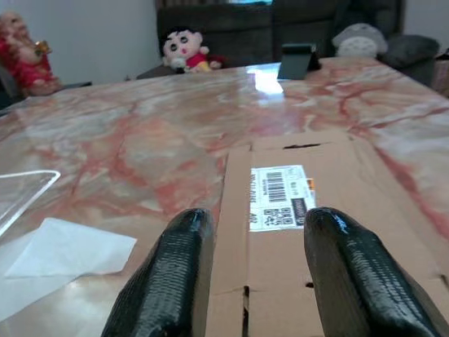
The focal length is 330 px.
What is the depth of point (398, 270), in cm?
6.4
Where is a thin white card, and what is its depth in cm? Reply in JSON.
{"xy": [282, 197], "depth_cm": 26.9}
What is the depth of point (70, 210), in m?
0.320
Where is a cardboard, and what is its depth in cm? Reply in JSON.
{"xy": [261, 279], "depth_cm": 19.6}
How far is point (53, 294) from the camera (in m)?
0.222
